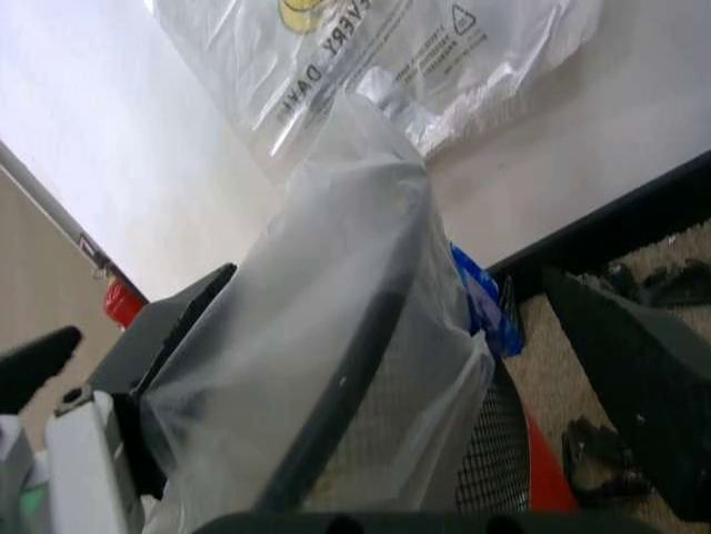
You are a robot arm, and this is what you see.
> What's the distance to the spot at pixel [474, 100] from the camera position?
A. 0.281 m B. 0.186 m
A. 0.281 m
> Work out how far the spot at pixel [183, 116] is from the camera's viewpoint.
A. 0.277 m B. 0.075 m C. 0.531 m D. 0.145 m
C. 0.531 m
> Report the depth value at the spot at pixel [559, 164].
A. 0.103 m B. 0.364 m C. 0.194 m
B. 0.364 m
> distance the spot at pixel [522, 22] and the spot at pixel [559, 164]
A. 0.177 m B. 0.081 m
A. 0.177 m
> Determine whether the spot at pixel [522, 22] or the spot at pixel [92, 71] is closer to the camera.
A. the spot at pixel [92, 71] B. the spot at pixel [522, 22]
B. the spot at pixel [522, 22]
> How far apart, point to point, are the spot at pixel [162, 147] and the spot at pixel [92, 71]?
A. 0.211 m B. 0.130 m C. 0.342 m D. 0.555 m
B. 0.130 m
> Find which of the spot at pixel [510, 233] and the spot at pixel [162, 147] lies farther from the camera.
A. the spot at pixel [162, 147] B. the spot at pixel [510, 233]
A. the spot at pixel [162, 147]
